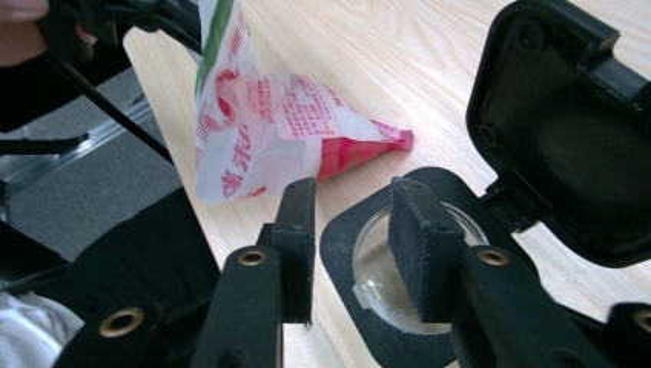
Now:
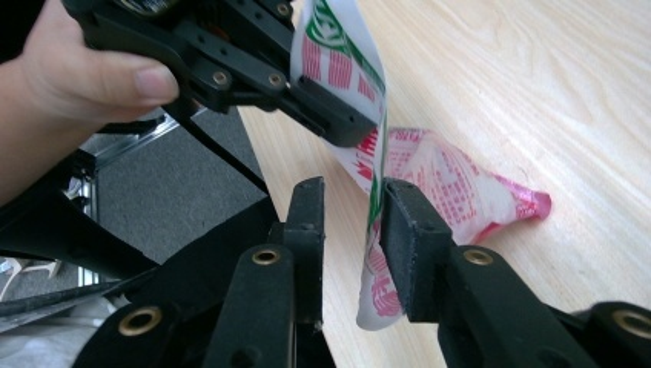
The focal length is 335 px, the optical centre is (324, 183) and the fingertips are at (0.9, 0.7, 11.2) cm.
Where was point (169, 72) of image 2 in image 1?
out of view
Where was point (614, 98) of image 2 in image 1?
[461, 50]
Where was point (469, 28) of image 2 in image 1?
[350, 4]
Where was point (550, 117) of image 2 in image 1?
[414, 68]
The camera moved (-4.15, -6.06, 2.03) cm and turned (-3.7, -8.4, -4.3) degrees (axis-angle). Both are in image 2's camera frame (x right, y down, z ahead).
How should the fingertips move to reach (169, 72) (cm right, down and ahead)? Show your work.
Same point in image 1: out of view, so can't triangulate
Depth ≈ 13.8 cm
Right of the camera = (x - centre x) · depth / focal length = (169 - 324) · 13.8 / 335 = -6.4 cm
Down from the camera = (y - centre y) · depth / focal length = (72 - 183) · 13.8 / 335 = -4.6 cm
From the fingertips = (right, down, depth) - fingertips = (-6.4, -4.6, 13.8) - (0.9, 0.7, 11.2) = (-7.3, -5.3, 2.6) cm
Would closing now pinch that exact spot? no
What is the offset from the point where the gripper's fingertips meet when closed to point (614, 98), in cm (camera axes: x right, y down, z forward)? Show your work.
Same point in image 1: (461, 50)
Lens distortion: small
Without the rotation = (461, 50) rotated by (3.7, 8.4, 4.3) degrees = (539, 26)
Disparity in x = 539 - 614 = -75 px
Pixels from centre = 539 - 324 = 215 px
Depth = (focal length · move right - pixels from centre · move ahead) / disparity = (335 · (-4.15) - 215 · 2.03) / (-75) = (-1390.25 - 436.45) / (-75) = -1826.7 / (-75) = 24.4 cm
Right of the camera ≈ 21.4 cm
Down from the camera ≈ -6.3 cm
From the fingertips = (right, down, depth) - fingertips = (21.4, -6.3, 24.4) - (0.9, 0.7, 11.2) = (20.5, -7.0, 13.2) cm
Would closing now pinch that exact spot? no
